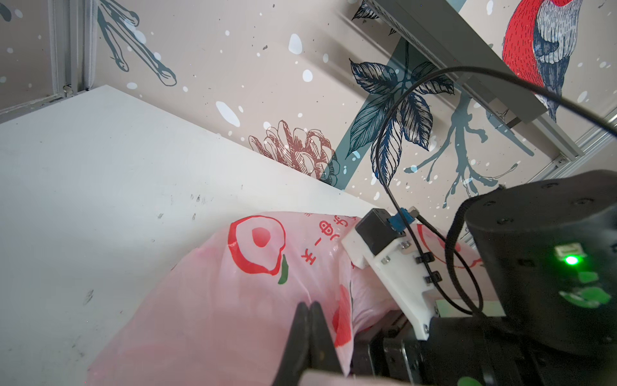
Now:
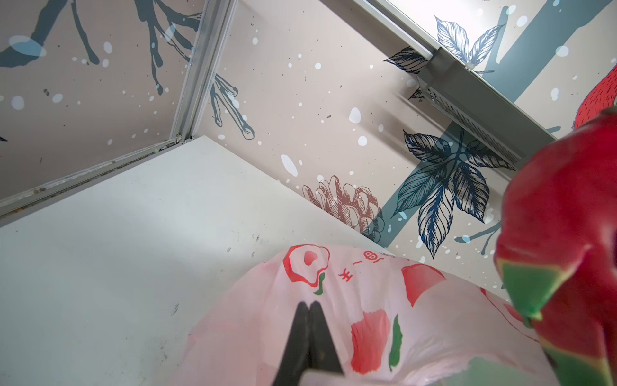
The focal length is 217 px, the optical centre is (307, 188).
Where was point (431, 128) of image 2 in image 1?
[377, 55]
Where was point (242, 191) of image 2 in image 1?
[171, 148]
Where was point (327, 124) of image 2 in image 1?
[264, 58]
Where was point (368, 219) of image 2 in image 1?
[323, 164]
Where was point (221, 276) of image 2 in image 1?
[154, 247]
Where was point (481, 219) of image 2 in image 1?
[426, 147]
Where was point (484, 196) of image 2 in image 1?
[428, 124]
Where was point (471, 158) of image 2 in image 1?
[416, 86]
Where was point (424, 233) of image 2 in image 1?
[377, 169]
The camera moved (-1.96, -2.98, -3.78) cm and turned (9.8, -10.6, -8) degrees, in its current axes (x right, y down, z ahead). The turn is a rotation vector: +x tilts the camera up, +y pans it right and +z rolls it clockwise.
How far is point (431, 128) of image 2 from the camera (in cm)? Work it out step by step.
Same point in image 1: (377, 55)
Lens distortion: small, but non-square pixels can throw off triangulation
Depth ≈ 51.8 cm
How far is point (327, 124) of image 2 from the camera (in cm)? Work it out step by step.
Same point in image 1: (264, 58)
Lens distortion: small, but non-square pixels can throw off triangulation
Depth ≈ 53.8 cm
